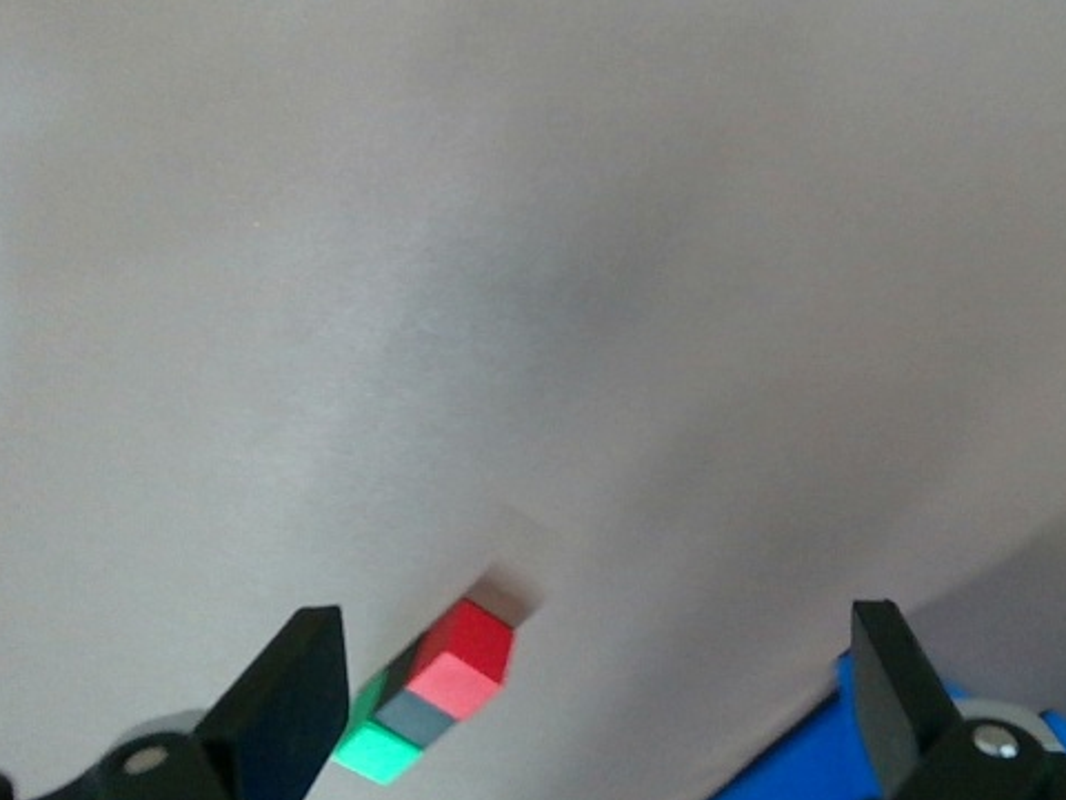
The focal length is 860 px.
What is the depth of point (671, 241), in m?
0.35
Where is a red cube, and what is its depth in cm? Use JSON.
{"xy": [460, 665], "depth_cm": 40.7}
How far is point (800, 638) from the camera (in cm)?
44.5
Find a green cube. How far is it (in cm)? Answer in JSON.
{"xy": [376, 754], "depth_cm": 43.8}
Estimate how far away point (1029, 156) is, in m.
0.33
